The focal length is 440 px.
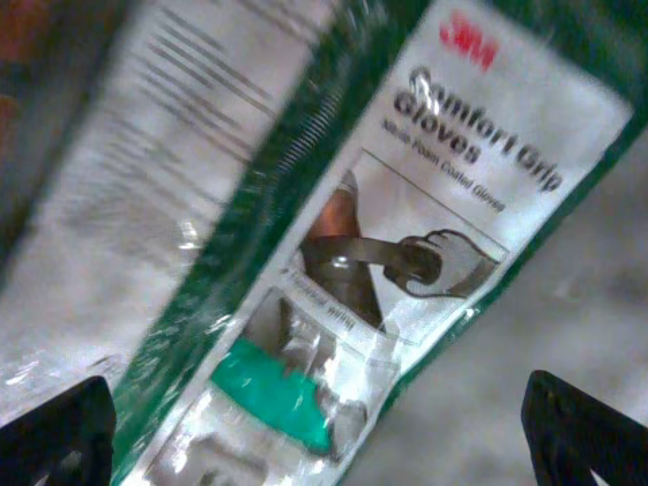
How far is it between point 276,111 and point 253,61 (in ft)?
0.048

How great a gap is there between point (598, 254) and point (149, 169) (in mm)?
134

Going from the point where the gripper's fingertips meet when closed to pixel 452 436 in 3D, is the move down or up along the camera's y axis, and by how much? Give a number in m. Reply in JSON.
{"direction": "down", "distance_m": 0.030}

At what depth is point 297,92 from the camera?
118 mm

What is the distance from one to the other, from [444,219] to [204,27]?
8.4 centimetres

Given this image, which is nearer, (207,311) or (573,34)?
(573,34)

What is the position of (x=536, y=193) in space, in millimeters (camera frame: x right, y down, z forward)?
(58, -13, 119)

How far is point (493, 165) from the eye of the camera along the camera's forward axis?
0.116 metres

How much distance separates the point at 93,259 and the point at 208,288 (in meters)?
0.039

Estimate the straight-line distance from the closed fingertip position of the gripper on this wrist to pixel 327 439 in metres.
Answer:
0.049

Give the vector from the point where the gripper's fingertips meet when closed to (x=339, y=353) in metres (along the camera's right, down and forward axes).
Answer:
(0.006, -0.002, 0.034)

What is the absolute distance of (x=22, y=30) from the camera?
0.114m

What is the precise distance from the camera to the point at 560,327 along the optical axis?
13.2cm

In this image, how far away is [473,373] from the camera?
139mm

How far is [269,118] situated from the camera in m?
0.121

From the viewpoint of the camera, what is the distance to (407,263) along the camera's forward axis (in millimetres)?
122

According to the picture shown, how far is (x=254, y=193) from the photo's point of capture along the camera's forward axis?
0.125m

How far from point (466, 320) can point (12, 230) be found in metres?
0.145

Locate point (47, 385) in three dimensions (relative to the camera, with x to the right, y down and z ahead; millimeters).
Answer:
(-93, 48, 146)

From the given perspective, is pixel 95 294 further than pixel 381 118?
Yes

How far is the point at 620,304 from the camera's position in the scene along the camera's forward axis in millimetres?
128

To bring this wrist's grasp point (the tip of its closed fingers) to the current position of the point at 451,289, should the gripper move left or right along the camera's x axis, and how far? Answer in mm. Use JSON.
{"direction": "right", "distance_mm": 38}

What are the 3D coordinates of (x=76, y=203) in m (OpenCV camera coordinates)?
(-0.077, -0.012, 0.135)

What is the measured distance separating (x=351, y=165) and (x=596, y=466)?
8.4cm

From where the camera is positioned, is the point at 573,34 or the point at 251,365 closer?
the point at 573,34
